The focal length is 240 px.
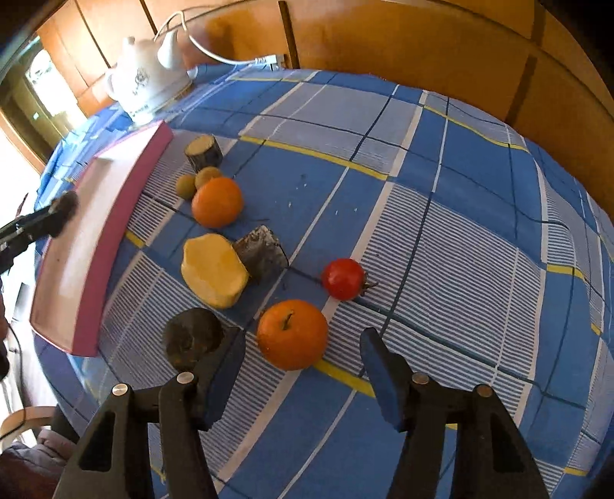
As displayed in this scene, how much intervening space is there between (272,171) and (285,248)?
8.2 cm

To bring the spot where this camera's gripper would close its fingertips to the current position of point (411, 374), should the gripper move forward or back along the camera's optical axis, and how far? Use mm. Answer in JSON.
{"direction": "back", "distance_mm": 54}

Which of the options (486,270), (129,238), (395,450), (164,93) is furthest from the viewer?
(164,93)

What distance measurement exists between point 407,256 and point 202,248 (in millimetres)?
138

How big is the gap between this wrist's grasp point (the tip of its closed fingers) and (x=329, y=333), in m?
0.020

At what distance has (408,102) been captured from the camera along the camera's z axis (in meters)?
0.223

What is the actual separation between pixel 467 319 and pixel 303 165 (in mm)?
183

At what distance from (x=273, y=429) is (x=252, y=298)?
0.288 feet

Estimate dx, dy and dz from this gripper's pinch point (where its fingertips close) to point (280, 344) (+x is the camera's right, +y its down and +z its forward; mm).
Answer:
(-12, 1, -16)

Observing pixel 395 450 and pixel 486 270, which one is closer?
pixel 395 450

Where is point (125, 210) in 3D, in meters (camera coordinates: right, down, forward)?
(-0.186, -0.061, 0.192)

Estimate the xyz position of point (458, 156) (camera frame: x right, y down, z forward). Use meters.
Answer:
(0.161, -0.115, 0.183)

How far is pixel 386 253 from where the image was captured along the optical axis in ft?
0.514

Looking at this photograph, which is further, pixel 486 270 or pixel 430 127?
pixel 430 127

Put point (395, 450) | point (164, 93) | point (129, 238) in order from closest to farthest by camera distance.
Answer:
point (395, 450), point (129, 238), point (164, 93)

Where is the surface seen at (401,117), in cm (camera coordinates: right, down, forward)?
(11.4, -17.3, 21.2)

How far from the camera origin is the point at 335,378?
12.9 cm

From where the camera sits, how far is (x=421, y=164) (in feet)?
0.601

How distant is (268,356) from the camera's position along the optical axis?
118mm

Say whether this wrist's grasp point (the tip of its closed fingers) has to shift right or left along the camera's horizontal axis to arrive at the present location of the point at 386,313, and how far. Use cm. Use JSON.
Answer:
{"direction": "right", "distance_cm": 5.2}

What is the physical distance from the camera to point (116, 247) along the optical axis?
183 mm

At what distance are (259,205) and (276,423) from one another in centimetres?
16.1

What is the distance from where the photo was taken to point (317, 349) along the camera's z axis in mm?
116

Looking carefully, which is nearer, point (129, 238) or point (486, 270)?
point (486, 270)

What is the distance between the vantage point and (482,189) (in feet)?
0.544

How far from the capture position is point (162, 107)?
0.999 ft

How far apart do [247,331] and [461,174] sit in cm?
23.2
